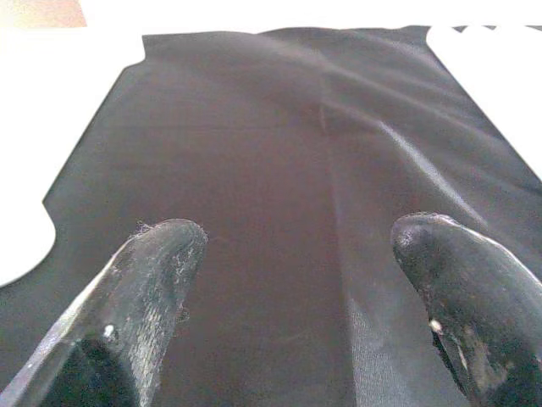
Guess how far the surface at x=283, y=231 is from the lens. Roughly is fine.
About 23 cm.
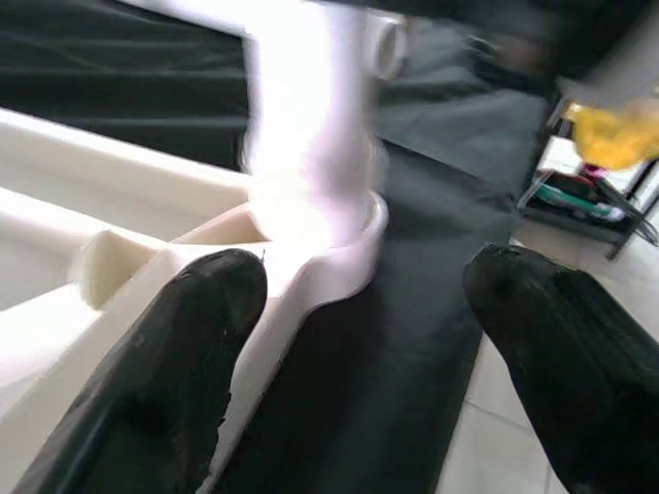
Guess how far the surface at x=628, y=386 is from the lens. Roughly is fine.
About 6 cm.
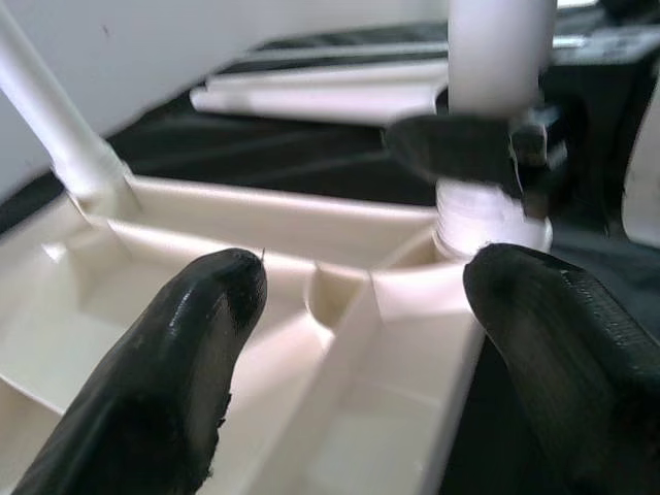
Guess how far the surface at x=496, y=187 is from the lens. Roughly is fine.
About 15 cm.
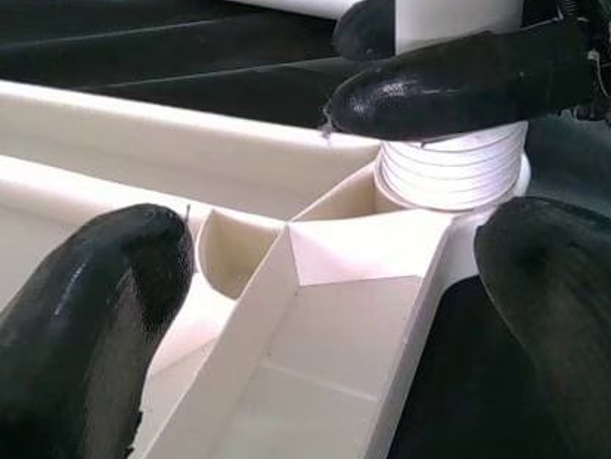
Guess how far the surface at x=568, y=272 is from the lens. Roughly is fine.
About 8 cm.
